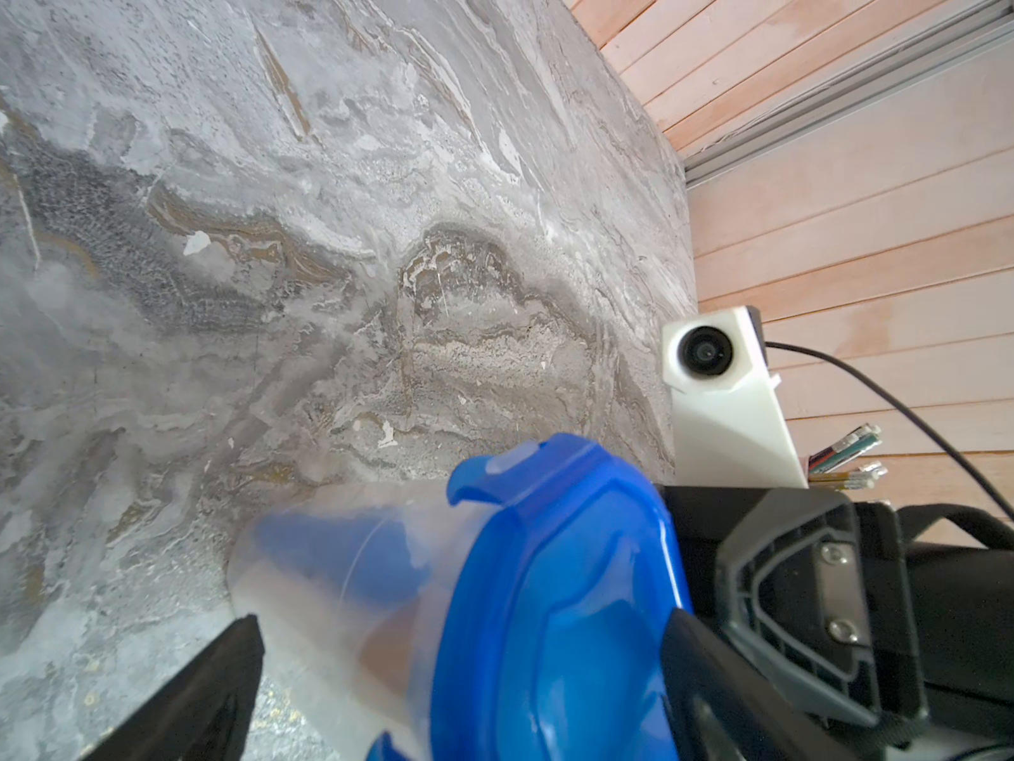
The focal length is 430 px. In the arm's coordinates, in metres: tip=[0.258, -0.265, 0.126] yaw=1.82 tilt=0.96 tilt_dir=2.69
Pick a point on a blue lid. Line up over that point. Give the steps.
Blue lid: pixel (542, 683)
Spot straight below the gripper: (458, 631)
Offset right in the picture ≈ 0.005 m
Offset up in the picture ≈ -0.006 m
Picture right, in the arm's axes = (cos(yaw), sin(yaw)) = (cos(1.82), sin(1.82)) = (-0.247, 0.969)
Picture up, in the arm's axes = (-sin(yaw), cos(yaw)) = (-0.969, -0.247)
Move = offset right × picture right + offset up × picture up = 0.005 × (-0.247, 0.969) + (-0.006) × (-0.969, -0.247) = (0.005, 0.006) m
Goal = tip + move = (0.258, -0.265) + (0.005, 0.006) = (0.263, -0.259) m
Length of the move = √(0.005² + 0.006²) = 0.008 m
Lined up before the move (within 0.02 m)? 0.008 < 0.02, so yes
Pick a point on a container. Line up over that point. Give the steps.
Container: pixel (547, 574)
Spot straight below the gripper: (458, 631)
Offset right in the picture ≈ 0.003 m
Offset up in the picture ≈ 0.014 m
Picture right, in the arm's axes = (cos(yaw), sin(yaw)) = (cos(1.82), sin(1.82)) = (-0.247, 0.969)
Picture up, in the arm's axes = (-sin(yaw), cos(yaw)) = (-0.969, -0.247)
Move = offset right × picture right + offset up × picture up = 0.003 × (-0.247, 0.969) + 0.014 × (-0.969, -0.247) = (-0.014, -0.001) m
Goal = tip + move = (0.258, -0.265) + (-0.014, -0.001) = (0.244, -0.266) m
Length of the move = √((-0.014)² + (-0.001)²) = 0.014 m
Lined up before the move (within 0.02 m)? 0.014 < 0.02, so yes
